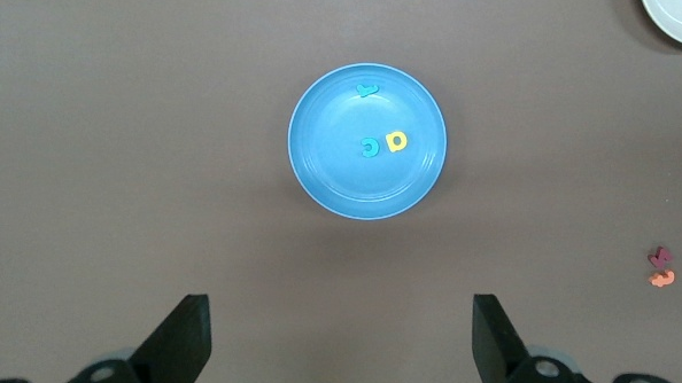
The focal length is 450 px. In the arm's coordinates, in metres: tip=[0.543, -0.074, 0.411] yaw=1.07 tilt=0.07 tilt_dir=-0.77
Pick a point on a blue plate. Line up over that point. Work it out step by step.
Blue plate: pixel (365, 131)
Going straight down, the gripper lands at: (369, 133)
Offset right in the image ≈ -0.004 m
Offset up in the image ≈ 0.003 m
Image right, in the arm's axes = (cos(yaw), sin(yaw)) = (cos(1.07), sin(1.07)) = (0.480, 0.877)
Image up, in the arm's axes = (-sin(yaw), cos(yaw)) = (-0.877, 0.480)
Move = offset right × image right + offset up × image up = -0.004 × (0.480, 0.877) + 0.003 × (-0.877, 0.480) = (-0.005, -0.002) m
Goal = tip + move = (0.543, -0.074) + (-0.005, -0.002) = (0.538, -0.076) m
Distance to move = √((-0.005)² + (-0.002)²) = 0.005 m
Lined up already (within 0.02 m)? 0.005 < 0.02, so yes
